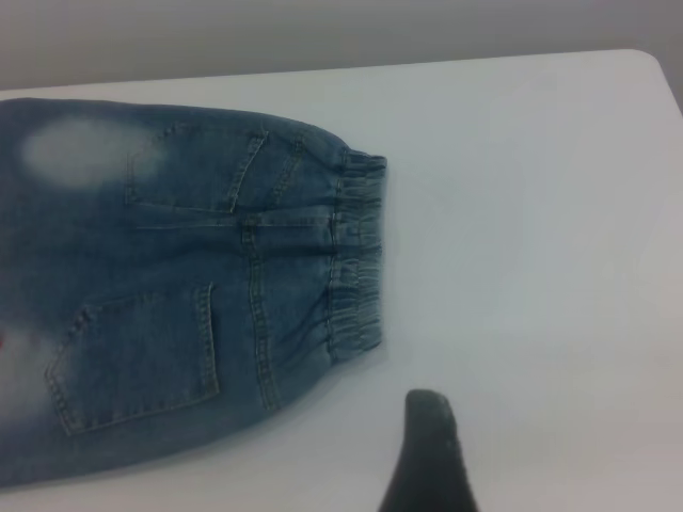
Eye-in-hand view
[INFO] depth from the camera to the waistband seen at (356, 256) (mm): 536
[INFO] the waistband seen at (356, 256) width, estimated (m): 0.037
